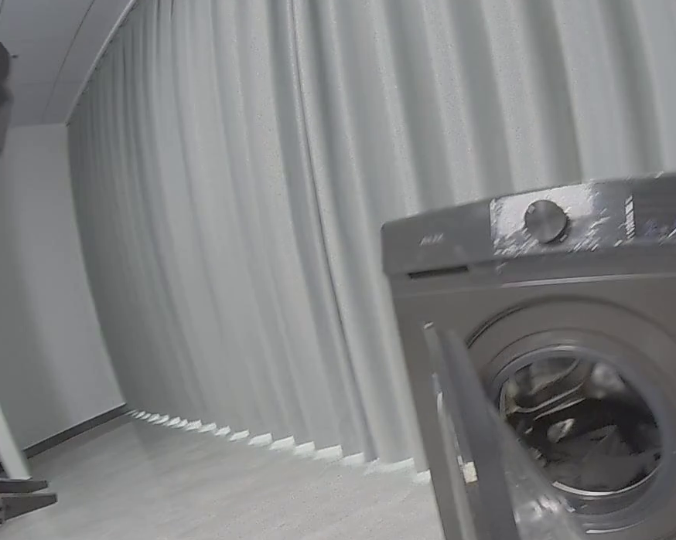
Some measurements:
The distance from the camera to the spot at pixel (107, 378) is 3.60 m.
The distance from the spot at pixel (107, 378) to the spot at pixel (134, 270) is 1.45 m.
The camera is separated from the spot at pixel (665, 81) by 0.72 m.
Comparing how far the spot at pixel (224, 68) and the spot at pixel (312, 140) are from the camera, the nearer is the spot at pixel (312, 140).
